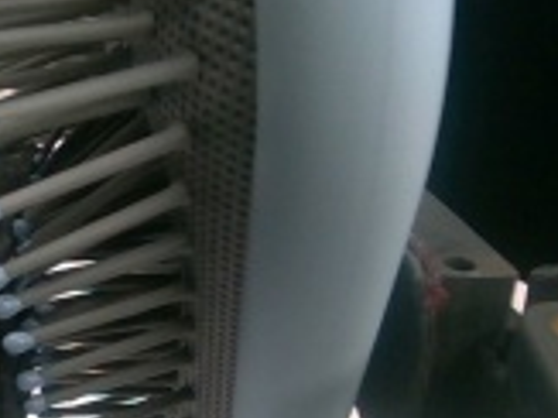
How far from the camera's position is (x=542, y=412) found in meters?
0.077

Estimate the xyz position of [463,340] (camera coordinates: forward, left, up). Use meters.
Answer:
(0.089, -0.021, -0.015)

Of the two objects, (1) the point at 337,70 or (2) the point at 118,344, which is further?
(2) the point at 118,344

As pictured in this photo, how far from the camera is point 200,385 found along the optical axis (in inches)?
3.44

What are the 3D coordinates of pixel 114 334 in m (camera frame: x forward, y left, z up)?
(0.085, 0.019, -0.015)

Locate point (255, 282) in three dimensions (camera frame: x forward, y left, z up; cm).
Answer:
(7.5, 0.3, -0.7)

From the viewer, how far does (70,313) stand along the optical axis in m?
0.082

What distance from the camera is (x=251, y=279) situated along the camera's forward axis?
7.4cm

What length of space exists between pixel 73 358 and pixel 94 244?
0.050ft

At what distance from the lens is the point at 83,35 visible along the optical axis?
0.075m

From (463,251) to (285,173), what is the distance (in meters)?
0.033

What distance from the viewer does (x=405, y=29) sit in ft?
0.211

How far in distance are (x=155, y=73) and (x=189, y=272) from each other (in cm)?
2.2

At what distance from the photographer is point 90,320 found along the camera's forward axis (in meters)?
0.082

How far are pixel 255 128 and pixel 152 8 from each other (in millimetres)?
17

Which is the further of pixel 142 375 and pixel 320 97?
pixel 142 375

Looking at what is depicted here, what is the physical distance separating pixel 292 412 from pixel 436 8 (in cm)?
4.4

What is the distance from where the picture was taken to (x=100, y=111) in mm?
76

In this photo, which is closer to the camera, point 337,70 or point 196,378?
point 337,70

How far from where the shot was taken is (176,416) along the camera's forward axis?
9.1 cm
